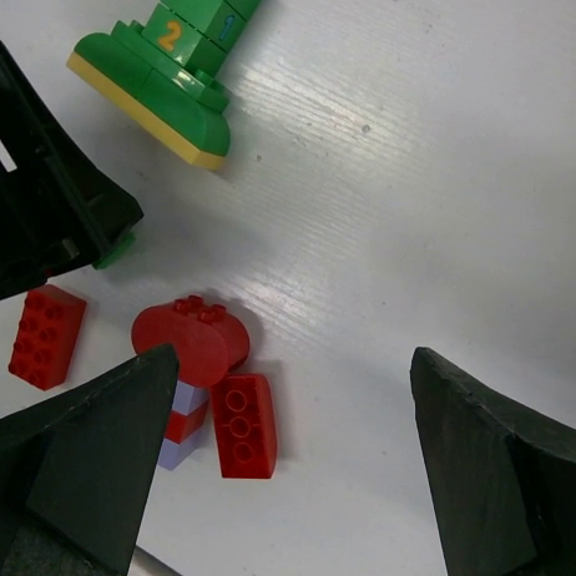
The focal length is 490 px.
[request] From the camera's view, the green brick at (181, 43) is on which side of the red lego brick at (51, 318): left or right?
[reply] Right.
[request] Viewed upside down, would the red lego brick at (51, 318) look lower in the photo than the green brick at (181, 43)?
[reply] No.
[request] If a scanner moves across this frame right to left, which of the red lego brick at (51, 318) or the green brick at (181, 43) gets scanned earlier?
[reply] The green brick.
